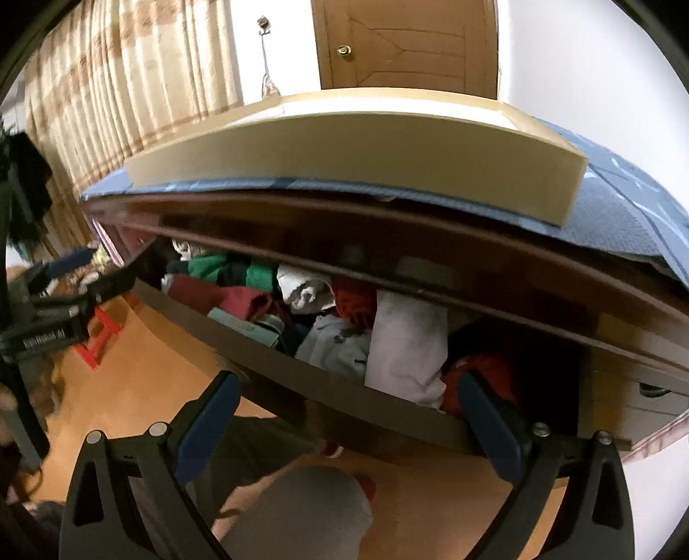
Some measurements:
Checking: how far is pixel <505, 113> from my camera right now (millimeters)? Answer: Looks like 256mm.
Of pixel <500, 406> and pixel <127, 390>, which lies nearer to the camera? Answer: Pixel <500, 406>, by the look of it.
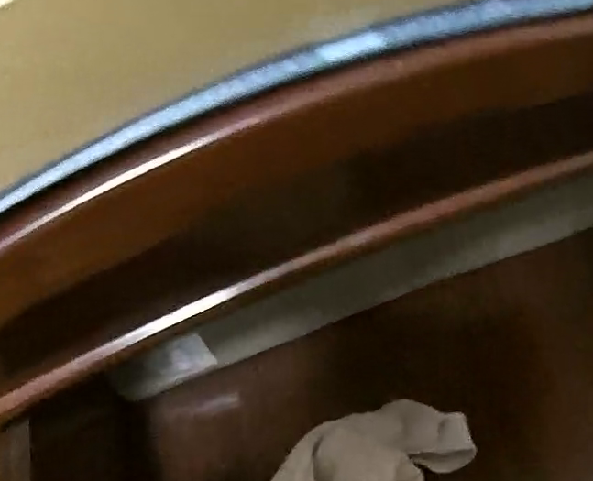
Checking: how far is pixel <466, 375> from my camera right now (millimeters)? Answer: Looks like 209mm.
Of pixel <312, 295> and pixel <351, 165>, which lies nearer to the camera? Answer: Pixel <351, 165>, by the look of it.
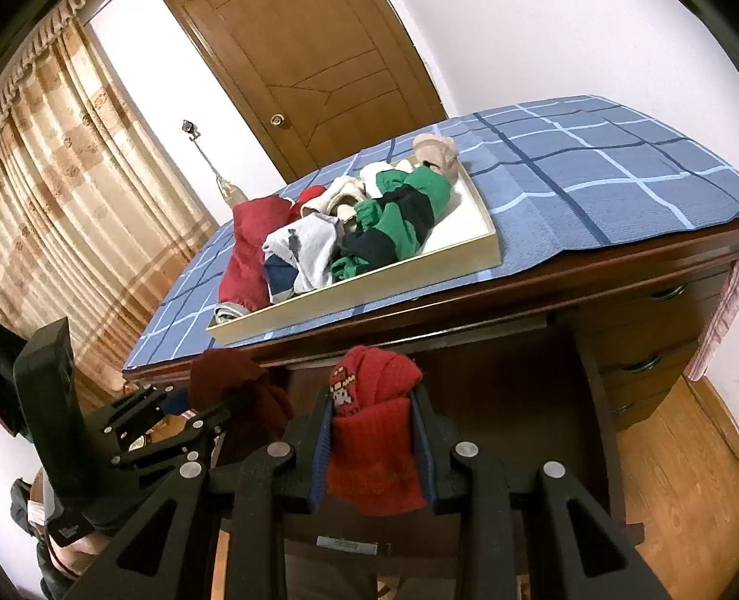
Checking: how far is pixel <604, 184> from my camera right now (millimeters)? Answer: Looks like 213mm.
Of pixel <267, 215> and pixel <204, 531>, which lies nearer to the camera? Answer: Pixel <204, 531>, by the look of it.
